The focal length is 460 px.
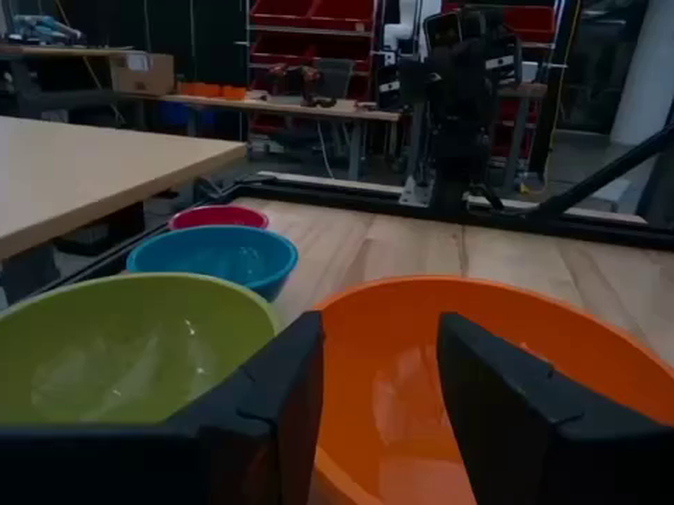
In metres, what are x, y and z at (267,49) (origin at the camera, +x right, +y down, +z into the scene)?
(-0.543, -1.594, 3.588)

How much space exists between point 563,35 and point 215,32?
2.673 metres

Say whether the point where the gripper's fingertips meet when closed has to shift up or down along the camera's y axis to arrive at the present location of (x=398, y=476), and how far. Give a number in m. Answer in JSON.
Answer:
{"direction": "down", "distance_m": 0.121}

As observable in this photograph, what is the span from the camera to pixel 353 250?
61.2cm

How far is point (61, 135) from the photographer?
3.392ft

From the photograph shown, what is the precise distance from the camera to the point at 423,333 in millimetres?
333

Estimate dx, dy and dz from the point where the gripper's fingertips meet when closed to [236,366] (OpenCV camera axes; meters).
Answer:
(-0.082, 0.059, 0.204)

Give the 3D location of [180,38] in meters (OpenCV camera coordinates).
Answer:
(-1.241, -1.700, 3.637)

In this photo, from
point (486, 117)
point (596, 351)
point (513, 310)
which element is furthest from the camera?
point (486, 117)

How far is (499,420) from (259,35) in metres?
3.946

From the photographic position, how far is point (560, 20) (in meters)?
3.333

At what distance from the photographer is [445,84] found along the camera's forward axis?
53.7 cm

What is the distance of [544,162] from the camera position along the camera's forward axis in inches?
135.45

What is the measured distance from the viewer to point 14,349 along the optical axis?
11.27 inches

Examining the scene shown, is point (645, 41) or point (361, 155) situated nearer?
point (361, 155)

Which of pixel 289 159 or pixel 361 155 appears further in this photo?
pixel 289 159

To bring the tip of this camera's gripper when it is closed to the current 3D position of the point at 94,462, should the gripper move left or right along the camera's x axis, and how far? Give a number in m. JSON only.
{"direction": "left", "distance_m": 0.032}

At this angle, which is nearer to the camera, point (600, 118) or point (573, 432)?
point (573, 432)

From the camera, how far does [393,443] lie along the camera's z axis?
0.988 feet

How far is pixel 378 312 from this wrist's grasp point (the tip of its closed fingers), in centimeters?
21.4

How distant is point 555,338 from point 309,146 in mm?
3492

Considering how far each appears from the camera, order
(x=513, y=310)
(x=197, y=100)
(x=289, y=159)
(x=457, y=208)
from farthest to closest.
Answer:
(x=289, y=159) → (x=197, y=100) → (x=457, y=208) → (x=513, y=310)

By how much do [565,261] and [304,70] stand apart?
274.7 cm

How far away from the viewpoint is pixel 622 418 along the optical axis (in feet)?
0.193

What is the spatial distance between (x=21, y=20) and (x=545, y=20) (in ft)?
12.239

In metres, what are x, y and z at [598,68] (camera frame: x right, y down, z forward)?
(2.479, -1.747, 4.211)

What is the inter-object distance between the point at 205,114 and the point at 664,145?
139.28 inches
